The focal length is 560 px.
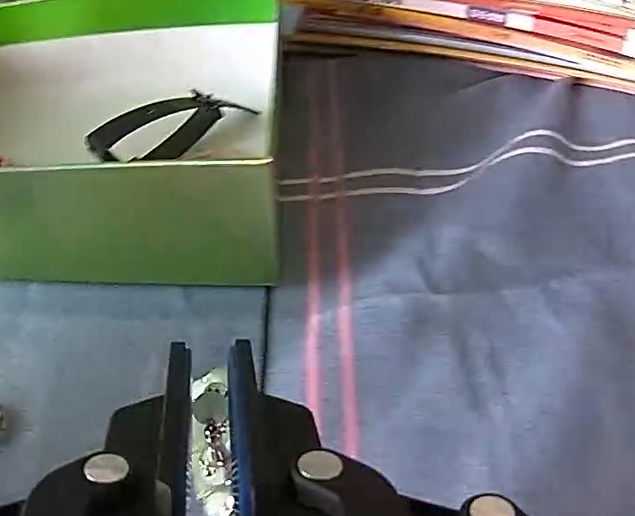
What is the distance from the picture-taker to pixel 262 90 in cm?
35.7

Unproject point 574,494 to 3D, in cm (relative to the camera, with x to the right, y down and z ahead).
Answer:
(10.4, 9.2, 18.7)

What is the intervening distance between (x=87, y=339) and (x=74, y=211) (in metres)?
0.059

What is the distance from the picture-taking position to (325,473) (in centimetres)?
7.9

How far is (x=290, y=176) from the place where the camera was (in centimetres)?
30.8

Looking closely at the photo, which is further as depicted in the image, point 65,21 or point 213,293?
point 65,21

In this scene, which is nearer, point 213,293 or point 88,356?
point 88,356

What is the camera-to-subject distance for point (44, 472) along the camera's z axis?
0.188 metres

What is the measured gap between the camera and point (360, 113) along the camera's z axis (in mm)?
341

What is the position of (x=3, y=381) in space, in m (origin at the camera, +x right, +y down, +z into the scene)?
(-0.136, 0.057, 0.213)

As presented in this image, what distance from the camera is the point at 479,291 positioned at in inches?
9.84

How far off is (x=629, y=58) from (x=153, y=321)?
0.371m

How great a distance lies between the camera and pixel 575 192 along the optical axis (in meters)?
0.294

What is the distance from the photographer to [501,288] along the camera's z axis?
0.252 metres

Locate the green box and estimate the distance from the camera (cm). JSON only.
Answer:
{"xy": [41, 218], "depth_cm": 21.7}

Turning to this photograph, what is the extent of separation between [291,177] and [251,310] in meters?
0.092

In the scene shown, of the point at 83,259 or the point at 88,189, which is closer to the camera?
the point at 88,189

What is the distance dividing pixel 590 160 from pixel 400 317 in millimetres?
178
